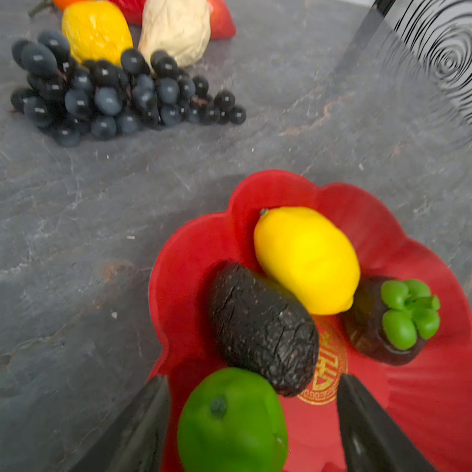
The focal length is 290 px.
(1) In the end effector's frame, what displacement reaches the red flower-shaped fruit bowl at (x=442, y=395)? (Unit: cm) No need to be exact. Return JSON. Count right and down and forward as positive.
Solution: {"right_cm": 14, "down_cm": 12, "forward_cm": 8}
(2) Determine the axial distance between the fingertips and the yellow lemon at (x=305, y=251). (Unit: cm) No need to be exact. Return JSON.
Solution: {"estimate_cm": 10}
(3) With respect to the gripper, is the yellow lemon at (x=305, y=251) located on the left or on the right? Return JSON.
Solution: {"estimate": "right"}
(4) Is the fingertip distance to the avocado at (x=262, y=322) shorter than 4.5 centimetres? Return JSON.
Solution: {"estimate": false}
